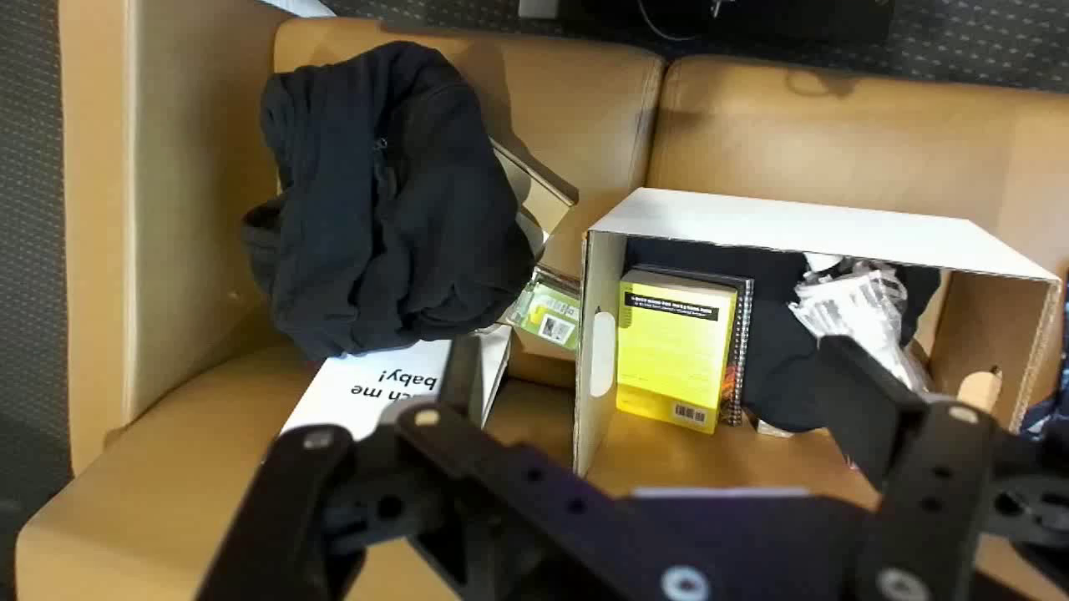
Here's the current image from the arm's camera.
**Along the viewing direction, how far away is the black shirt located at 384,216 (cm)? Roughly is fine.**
71cm

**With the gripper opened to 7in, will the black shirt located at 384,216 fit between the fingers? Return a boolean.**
false

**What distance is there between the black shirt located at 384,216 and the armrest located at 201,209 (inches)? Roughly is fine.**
11in

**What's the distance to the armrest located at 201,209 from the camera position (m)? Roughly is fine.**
0.81m

